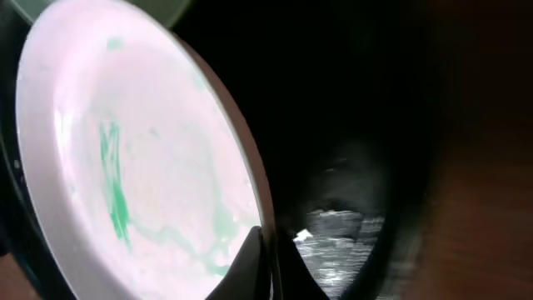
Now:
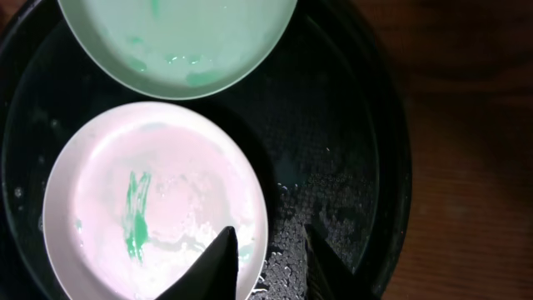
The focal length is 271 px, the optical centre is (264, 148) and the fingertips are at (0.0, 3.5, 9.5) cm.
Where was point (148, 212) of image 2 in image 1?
[124, 183]
